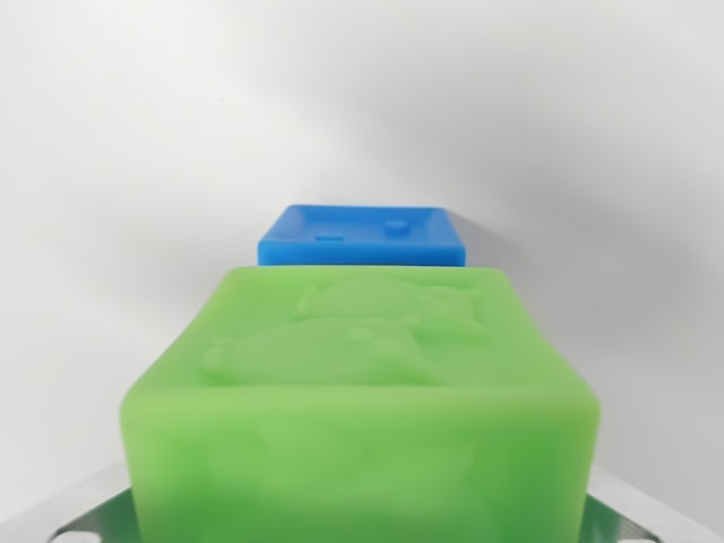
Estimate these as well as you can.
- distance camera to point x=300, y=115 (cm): 18.7
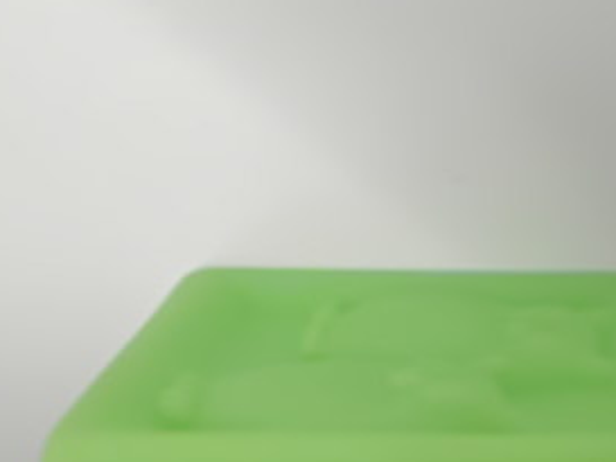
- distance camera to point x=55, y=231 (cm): 13.3
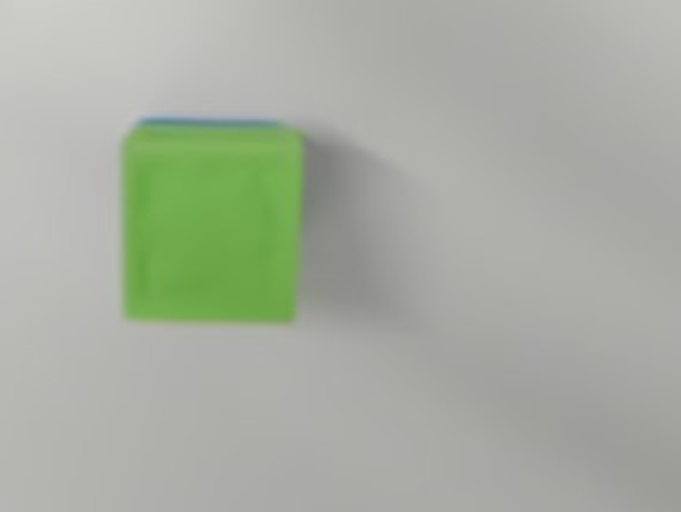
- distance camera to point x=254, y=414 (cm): 48.1
